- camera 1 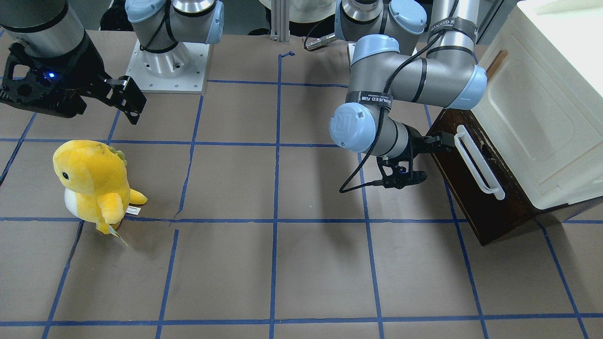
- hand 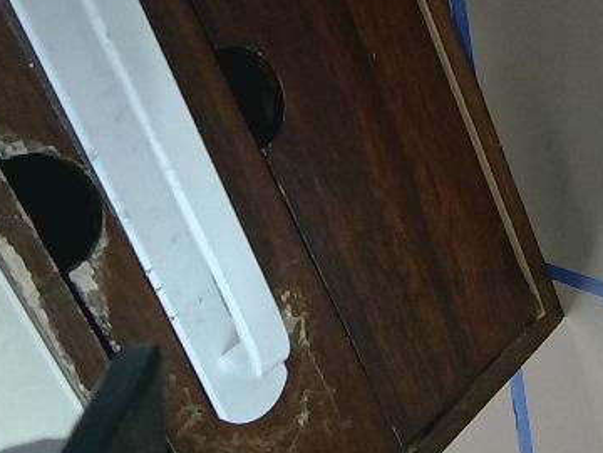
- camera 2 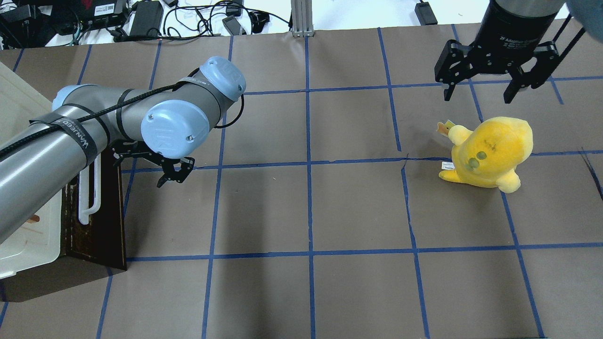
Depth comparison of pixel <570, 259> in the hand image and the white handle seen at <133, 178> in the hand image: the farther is pixel <570, 259> in the hand image.
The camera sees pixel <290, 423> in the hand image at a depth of 11.4 inches.
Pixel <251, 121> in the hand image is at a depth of 10.8 inches.
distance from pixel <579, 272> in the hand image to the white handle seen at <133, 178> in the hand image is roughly 8.6 inches
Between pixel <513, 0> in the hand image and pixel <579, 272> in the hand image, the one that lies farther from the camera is pixel <579, 272> in the hand image.
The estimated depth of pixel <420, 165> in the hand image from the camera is 12.6 inches.
